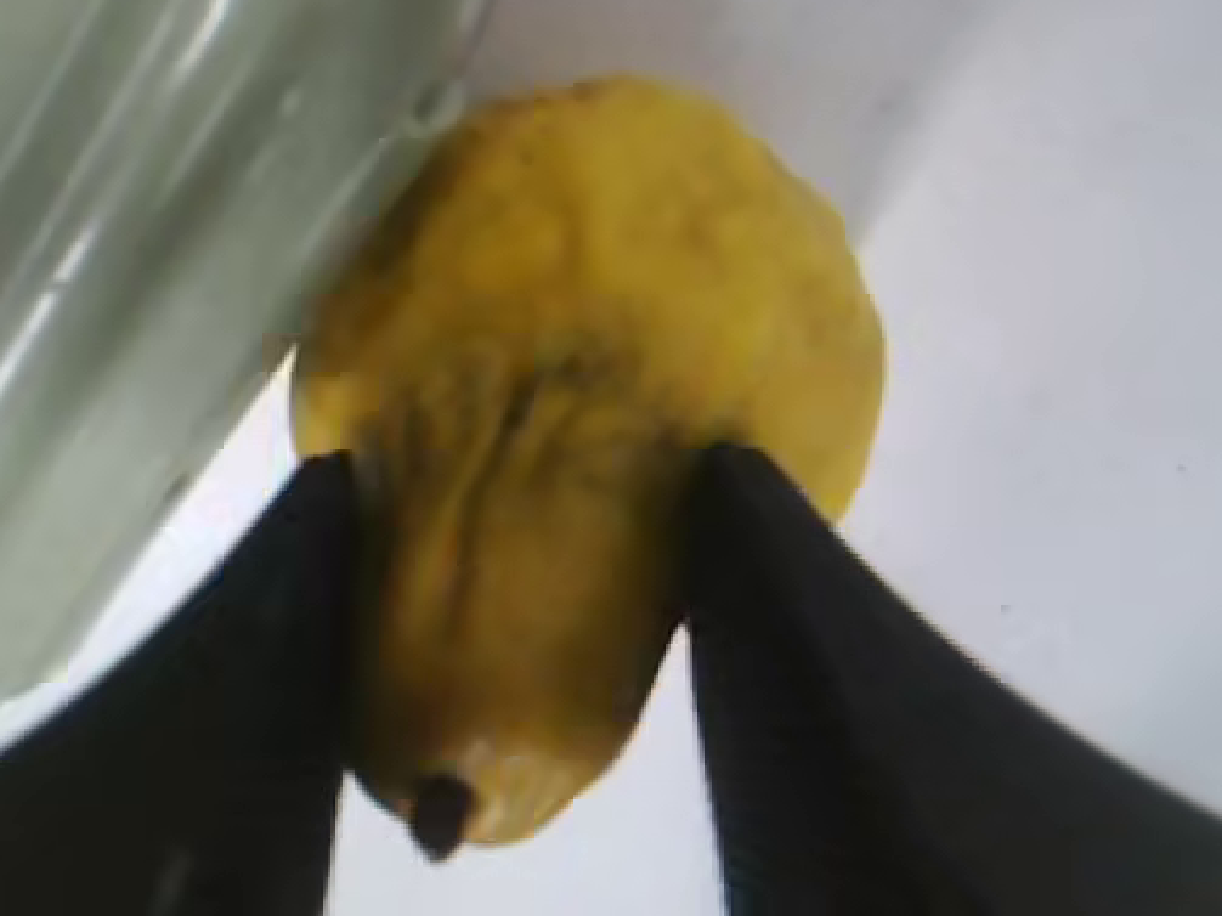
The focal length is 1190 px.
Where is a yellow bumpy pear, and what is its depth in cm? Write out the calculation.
Position in the image: (601, 295)
Endpoints: (345, 269), (680, 576)
Apparent size = √((680 - 345)² + (576 - 269)²) = 454 px
True size ≈ 4.5 cm
Depth = focal length · true size / apparent size = 1190 · 4.5 / 454 = 11.8 cm
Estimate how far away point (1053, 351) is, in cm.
18.4
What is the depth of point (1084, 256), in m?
0.18
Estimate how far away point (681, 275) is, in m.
0.12
